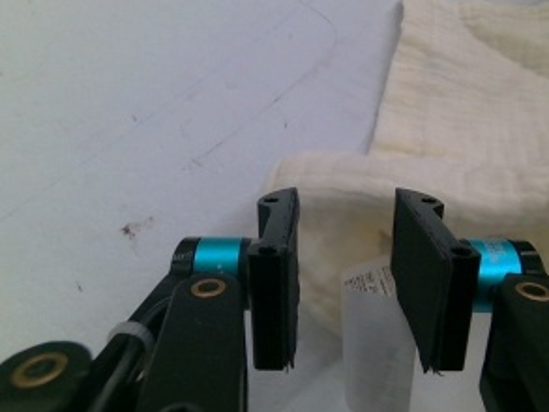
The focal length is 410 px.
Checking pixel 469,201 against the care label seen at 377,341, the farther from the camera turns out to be pixel 469,201.
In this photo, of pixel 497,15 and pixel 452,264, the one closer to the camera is pixel 452,264.
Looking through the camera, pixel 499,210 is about 16.3 cm away.
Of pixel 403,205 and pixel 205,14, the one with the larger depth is pixel 205,14.
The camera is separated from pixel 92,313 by 15.2 cm.
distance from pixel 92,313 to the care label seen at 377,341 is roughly 10.4 cm
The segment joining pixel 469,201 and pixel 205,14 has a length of 17.9 cm.
